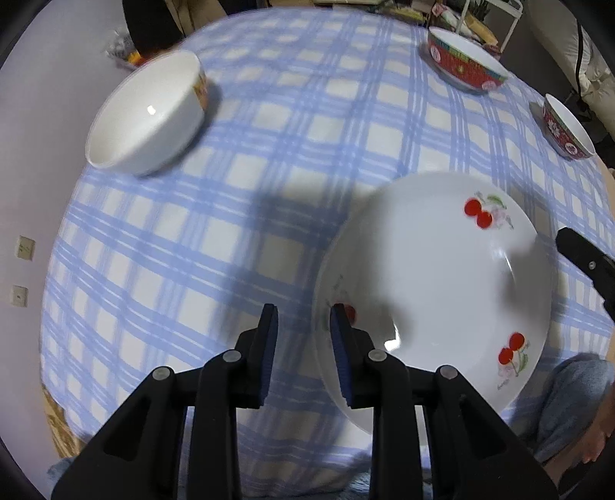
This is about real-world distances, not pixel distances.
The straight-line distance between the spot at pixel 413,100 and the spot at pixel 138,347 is 33.8 cm.
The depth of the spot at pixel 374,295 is 14.6 cm.
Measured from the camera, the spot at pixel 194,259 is 16.9 cm away.
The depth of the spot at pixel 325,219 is 16.5 cm.
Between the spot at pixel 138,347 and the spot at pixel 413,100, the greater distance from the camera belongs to the spot at pixel 413,100.
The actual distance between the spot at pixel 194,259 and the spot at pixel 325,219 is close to 10.4 cm.
